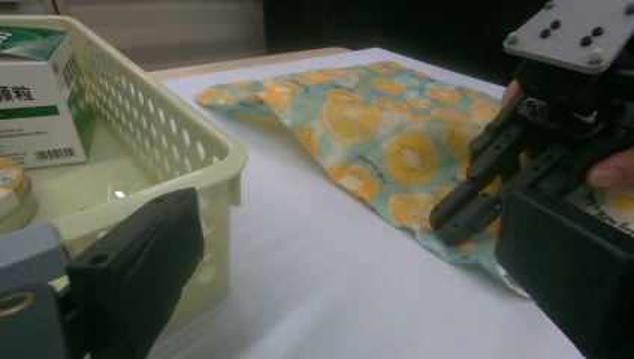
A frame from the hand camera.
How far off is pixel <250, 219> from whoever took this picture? 8.6 inches from the camera.
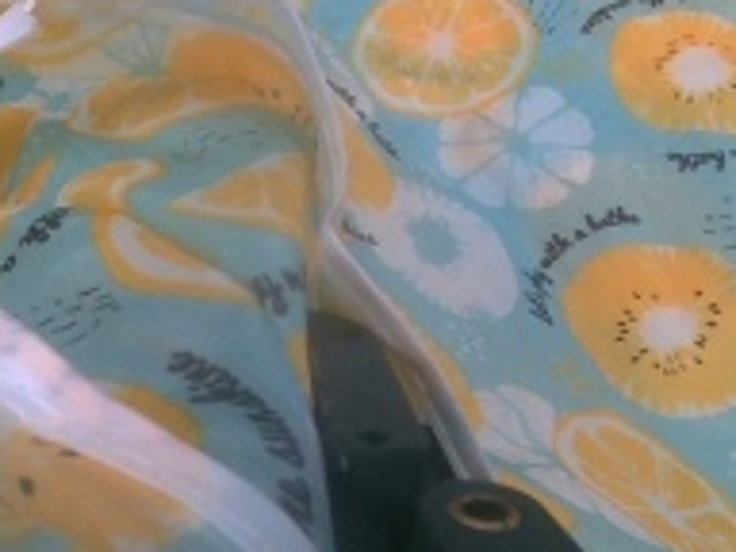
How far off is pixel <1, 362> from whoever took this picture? 3.0 inches from the camera.
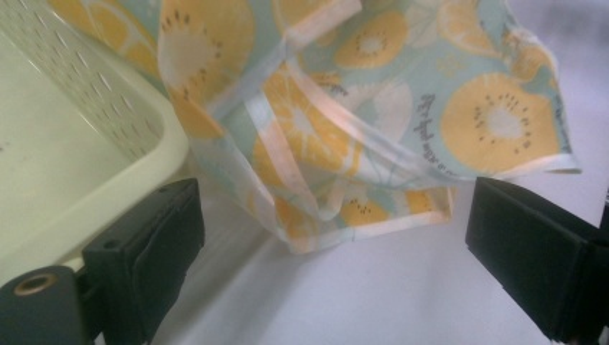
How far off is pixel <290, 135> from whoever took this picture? 4.4 inches from the camera.
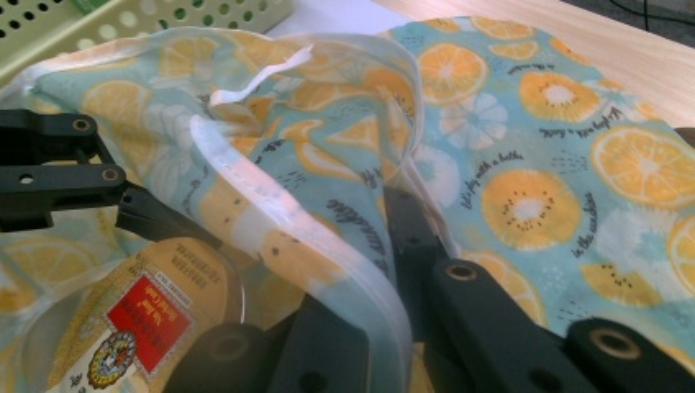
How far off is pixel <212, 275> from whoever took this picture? 4.3 inches from the camera.
